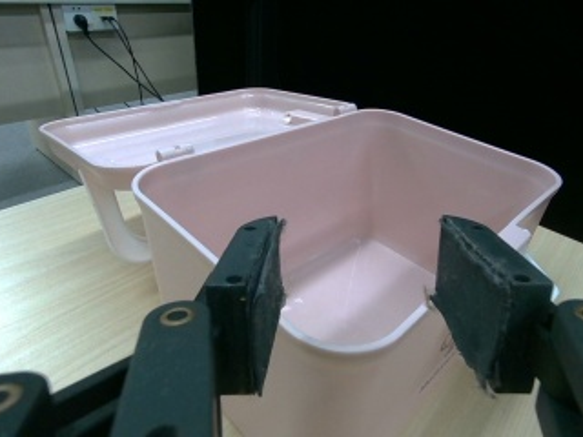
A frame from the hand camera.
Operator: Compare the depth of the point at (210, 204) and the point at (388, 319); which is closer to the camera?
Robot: the point at (210, 204)
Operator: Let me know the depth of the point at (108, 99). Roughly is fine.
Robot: 1.50 metres
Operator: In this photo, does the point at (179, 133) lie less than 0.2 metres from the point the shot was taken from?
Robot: nope
